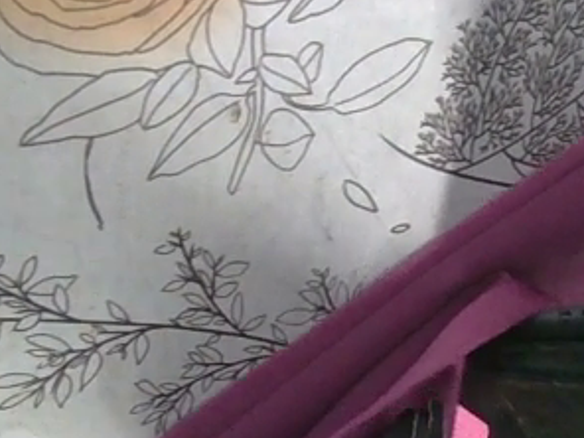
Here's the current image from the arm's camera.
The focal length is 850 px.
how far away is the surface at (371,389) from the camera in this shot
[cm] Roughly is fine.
15 centimetres
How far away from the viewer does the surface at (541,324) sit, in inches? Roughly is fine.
6 inches
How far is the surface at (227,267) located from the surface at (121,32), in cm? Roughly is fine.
4 centimetres
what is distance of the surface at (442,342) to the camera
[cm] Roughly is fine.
15 centimetres
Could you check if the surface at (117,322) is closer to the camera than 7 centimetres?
no
